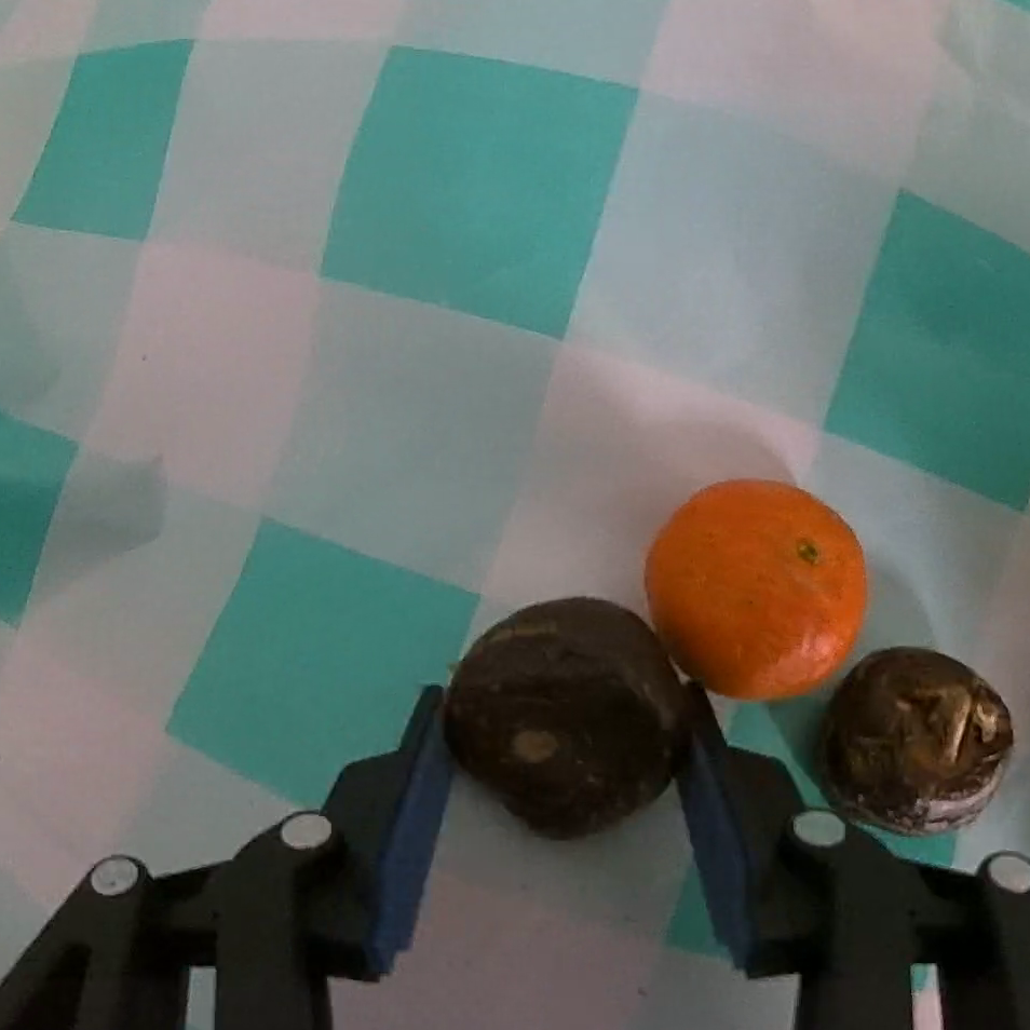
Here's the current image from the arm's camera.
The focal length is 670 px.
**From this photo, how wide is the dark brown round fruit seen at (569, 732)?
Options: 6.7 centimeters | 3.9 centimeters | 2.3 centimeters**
3.9 centimeters

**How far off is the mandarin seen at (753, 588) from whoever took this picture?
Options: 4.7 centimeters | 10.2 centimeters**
10.2 centimeters

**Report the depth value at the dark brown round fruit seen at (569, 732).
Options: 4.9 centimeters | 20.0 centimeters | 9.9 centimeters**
9.9 centimeters

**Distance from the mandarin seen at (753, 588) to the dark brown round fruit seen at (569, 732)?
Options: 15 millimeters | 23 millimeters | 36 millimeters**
36 millimeters

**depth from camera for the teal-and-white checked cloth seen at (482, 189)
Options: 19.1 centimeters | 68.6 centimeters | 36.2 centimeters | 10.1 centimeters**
10.1 centimeters

